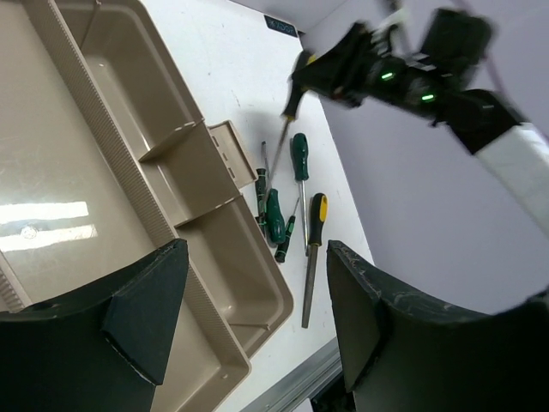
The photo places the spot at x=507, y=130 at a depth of 355mm.
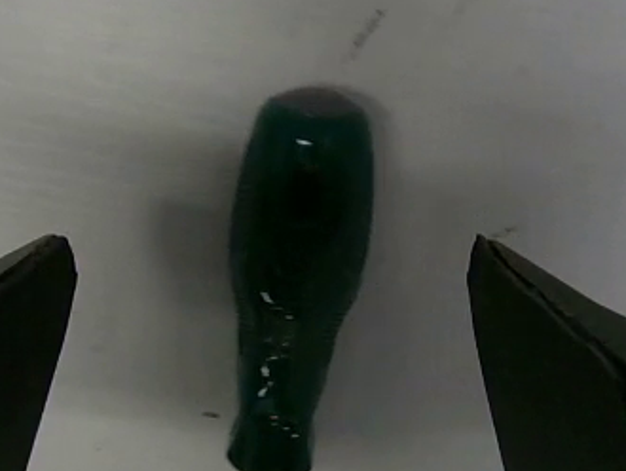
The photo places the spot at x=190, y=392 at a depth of 203mm.
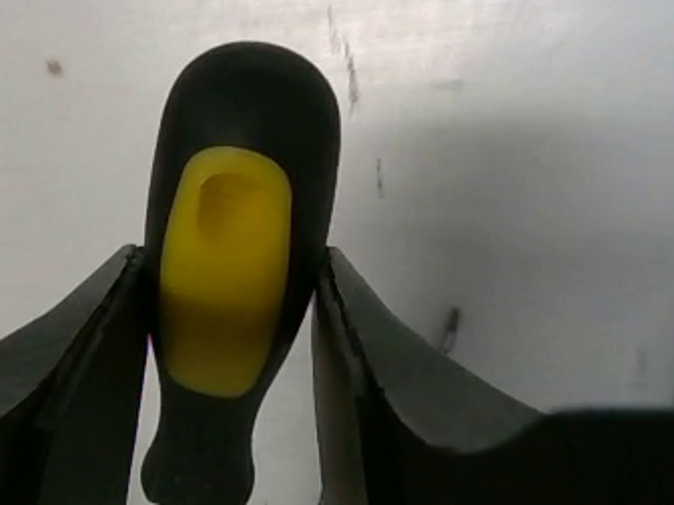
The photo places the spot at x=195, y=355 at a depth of 133mm.
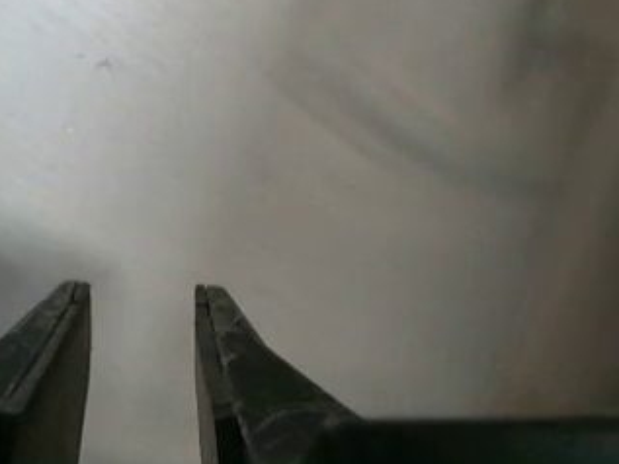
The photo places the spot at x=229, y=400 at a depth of 89mm.
